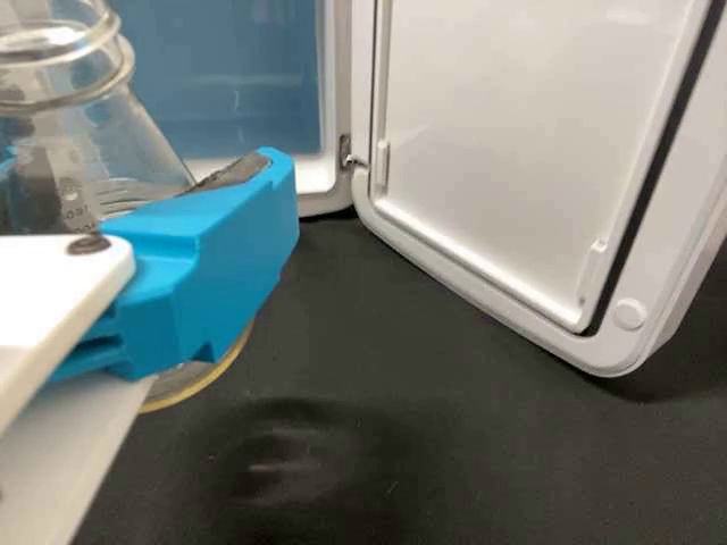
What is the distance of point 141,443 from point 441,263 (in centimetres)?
22.8

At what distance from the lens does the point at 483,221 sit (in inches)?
12.96

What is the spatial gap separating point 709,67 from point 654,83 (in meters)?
0.02

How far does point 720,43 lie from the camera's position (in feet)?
0.64

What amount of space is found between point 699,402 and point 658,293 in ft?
0.31

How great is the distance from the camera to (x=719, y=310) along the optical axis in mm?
355

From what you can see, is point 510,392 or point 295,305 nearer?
point 510,392

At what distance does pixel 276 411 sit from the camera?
288mm

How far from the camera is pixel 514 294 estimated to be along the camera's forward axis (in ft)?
1.05

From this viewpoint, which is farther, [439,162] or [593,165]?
[439,162]

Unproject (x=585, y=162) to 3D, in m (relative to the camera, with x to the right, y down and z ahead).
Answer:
(0.117, -0.057, 0.257)

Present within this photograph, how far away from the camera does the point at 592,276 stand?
0.896 feet

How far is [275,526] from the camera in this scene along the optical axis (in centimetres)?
23.5

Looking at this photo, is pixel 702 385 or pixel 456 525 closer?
pixel 456 525

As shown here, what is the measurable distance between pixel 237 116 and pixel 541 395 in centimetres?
37.1

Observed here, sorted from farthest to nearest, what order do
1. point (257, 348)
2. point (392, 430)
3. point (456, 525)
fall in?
1. point (257, 348)
2. point (392, 430)
3. point (456, 525)

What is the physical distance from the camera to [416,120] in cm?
35.0

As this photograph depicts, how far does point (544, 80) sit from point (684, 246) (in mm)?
108

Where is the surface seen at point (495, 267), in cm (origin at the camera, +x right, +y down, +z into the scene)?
(9.2, -0.4, 33.2)

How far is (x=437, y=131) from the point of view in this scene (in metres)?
0.34

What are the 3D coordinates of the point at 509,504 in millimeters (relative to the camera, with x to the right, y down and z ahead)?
(73, 113, 244)

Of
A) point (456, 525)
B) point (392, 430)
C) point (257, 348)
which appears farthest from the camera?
point (257, 348)

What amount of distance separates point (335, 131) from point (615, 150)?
0.24m
